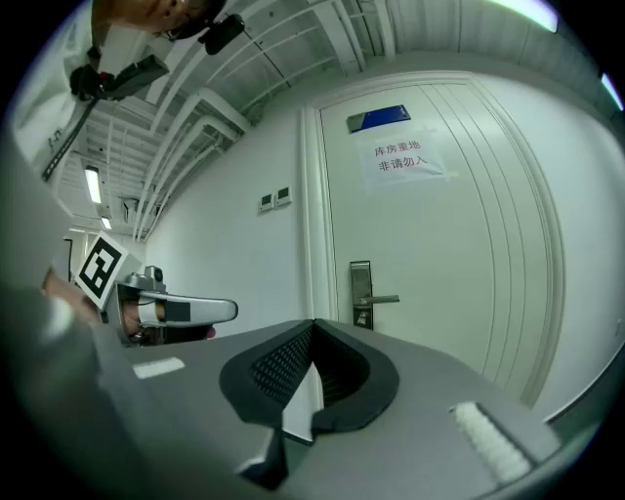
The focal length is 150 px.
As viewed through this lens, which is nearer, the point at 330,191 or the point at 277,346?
the point at 277,346

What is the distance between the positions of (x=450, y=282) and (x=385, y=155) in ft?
1.690

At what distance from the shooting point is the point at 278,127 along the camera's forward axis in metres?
0.778

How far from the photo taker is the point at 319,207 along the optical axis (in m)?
0.584

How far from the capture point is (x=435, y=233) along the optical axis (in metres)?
0.403

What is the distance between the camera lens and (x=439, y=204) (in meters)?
0.398

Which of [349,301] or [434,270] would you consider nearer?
[434,270]

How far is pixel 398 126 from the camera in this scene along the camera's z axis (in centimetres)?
46.6

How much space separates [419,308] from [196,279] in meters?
1.509

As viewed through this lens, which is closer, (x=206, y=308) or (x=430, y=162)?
(x=206, y=308)

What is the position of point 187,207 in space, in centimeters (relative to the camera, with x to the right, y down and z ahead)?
(-147.3, -47.1, 135.9)

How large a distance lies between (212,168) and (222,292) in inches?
45.55

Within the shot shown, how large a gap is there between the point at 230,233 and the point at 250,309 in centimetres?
47.5

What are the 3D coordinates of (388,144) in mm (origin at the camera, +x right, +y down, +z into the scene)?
(298, -422, 487)

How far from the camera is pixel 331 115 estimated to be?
0.618m

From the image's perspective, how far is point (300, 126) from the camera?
0.688 m

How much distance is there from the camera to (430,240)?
409mm

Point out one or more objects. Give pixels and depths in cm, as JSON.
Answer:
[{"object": "lock plate", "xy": [363, 292], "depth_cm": 48.3}]
